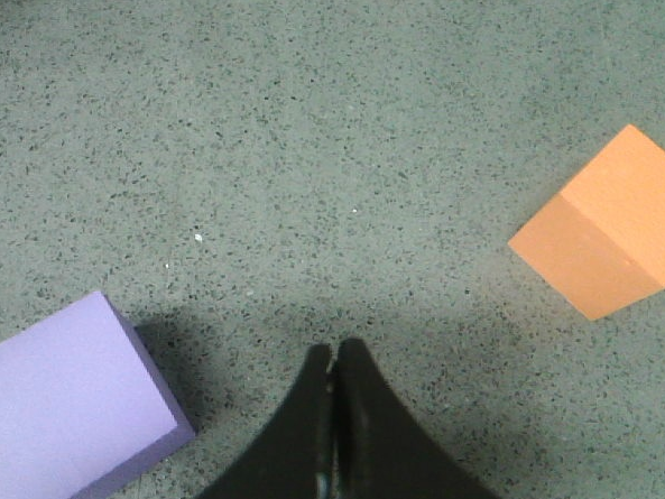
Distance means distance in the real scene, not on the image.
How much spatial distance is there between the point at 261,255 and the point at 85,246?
0.086 m

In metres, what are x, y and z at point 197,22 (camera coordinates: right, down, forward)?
(-0.082, -0.137, 0.334)

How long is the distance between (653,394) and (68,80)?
353 mm

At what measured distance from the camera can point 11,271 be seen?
26.7cm

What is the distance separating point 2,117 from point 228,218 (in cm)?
13.2

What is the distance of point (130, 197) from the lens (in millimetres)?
287

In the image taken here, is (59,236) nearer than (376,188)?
Yes

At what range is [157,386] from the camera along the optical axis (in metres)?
0.206

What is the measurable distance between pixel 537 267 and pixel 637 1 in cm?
23.2

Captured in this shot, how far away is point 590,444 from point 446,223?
5.08 inches

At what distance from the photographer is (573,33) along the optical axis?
1.213ft

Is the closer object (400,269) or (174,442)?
(174,442)

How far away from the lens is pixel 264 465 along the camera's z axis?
72 millimetres

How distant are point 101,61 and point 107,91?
2.1 cm

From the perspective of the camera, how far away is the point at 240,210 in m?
0.293

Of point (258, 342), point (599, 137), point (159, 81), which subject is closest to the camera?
point (258, 342)

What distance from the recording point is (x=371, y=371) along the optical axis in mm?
100

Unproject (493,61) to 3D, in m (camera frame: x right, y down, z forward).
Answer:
(0.103, -0.121, 0.352)

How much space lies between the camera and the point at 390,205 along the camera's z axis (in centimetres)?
30.5

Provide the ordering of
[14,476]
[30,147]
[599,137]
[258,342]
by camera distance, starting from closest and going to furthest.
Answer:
[14,476] → [258,342] → [30,147] → [599,137]

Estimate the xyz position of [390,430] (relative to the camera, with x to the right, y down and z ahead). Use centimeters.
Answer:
(0.8, 2.6, 8.0)

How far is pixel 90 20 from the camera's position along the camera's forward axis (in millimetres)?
324

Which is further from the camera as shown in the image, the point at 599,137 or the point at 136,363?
the point at 599,137
